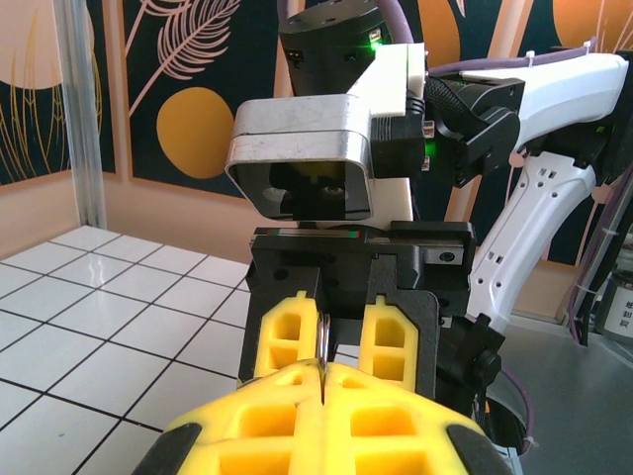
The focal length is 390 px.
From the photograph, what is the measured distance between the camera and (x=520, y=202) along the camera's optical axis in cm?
42.5

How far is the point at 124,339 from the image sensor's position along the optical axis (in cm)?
53.4

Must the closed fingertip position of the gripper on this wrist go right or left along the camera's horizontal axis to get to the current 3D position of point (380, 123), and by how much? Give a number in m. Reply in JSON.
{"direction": "right", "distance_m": 0.018}

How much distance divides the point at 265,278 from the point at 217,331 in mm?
441

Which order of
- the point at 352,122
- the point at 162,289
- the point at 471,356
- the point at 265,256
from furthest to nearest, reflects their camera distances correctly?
the point at 162,289 > the point at 471,356 > the point at 265,256 > the point at 352,122

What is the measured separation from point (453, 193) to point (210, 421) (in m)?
0.70

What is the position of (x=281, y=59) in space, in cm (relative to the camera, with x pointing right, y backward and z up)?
(-5.9, -69.5, 32.1)

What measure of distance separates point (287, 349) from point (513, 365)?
56.8cm

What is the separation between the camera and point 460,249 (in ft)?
0.52

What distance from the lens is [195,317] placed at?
1.974 feet

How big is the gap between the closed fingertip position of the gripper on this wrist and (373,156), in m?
0.07

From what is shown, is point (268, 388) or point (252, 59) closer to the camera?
point (268, 388)

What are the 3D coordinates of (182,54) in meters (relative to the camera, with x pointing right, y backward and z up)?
(-0.250, -0.734, 0.349)

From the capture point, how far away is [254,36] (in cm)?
69.0

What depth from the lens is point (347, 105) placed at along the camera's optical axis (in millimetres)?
110

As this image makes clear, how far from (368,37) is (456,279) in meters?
0.11

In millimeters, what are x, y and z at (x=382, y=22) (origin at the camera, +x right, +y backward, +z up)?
(30, -173, 97)

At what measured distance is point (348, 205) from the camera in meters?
0.14

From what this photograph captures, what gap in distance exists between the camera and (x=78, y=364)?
48.3 cm

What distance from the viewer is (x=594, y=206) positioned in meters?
0.65

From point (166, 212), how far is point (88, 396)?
48.6cm

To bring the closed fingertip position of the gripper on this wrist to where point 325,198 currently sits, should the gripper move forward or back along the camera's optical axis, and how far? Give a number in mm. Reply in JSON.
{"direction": "forward", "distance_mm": 43}

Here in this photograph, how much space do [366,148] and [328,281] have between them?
73 millimetres

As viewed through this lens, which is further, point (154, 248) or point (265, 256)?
point (154, 248)

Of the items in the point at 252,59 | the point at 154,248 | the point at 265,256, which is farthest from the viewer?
the point at 154,248

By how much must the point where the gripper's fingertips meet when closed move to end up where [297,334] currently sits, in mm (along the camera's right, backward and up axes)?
(-8, -56, -2)

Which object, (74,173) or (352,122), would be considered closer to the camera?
(352,122)
